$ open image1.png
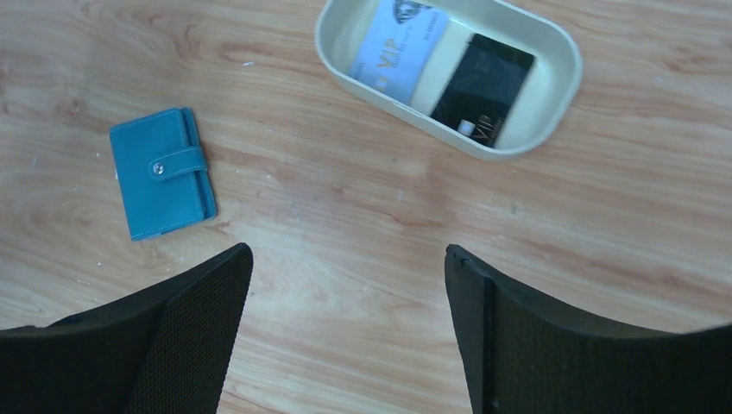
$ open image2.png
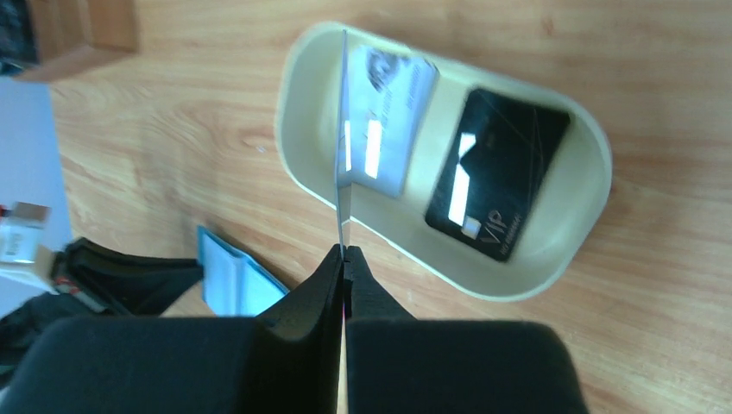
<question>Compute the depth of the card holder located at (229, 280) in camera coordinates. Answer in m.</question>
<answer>0.372 metres.</answer>
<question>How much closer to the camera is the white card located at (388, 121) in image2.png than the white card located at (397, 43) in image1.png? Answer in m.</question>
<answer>0.070 metres.</answer>
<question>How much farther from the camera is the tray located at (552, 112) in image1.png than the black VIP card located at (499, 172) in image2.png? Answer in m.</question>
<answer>0.069 metres.</answer>
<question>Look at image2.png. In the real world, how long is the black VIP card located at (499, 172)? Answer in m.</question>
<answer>0.085 metres.</answer>
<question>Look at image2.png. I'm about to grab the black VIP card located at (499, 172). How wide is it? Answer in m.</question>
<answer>0.052 metres.</answer>
